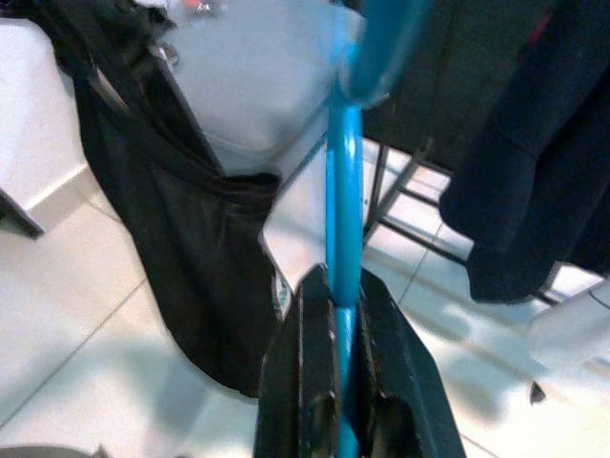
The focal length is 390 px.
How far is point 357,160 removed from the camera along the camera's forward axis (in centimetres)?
7.9

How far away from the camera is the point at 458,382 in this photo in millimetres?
736

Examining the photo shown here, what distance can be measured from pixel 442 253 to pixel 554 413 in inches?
14.69

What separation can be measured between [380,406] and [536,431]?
2.670 ft

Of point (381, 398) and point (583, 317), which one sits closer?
point (381, 398)

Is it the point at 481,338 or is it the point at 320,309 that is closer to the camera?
the point at 320,309

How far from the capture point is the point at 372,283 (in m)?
0.09

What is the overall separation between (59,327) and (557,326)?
0.98 metres

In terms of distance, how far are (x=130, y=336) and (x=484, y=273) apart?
738mm

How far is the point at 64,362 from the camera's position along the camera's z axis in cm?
82.0

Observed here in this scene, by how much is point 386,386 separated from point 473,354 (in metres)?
0.81

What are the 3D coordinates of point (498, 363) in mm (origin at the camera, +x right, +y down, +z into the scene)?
(387, 281, 754)

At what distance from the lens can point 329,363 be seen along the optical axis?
6.4cm

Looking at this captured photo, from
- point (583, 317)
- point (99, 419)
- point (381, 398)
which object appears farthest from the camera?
point (99, 419)

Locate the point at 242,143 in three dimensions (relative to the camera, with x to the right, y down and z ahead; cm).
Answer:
(-12.0, -15.4, 74.8)

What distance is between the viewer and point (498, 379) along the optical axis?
28.96 inches

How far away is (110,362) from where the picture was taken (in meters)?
0.82

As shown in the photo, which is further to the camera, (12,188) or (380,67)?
(12,188)

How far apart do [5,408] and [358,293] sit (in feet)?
3.29

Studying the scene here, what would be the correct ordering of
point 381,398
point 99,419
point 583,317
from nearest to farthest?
point 381,398 < point 583,317 < point 99,419

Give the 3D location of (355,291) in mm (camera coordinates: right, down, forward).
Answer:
(11, 14, 79)

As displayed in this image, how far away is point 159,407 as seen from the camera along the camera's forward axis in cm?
76.1

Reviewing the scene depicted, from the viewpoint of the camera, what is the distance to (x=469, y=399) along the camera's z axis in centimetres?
71.7
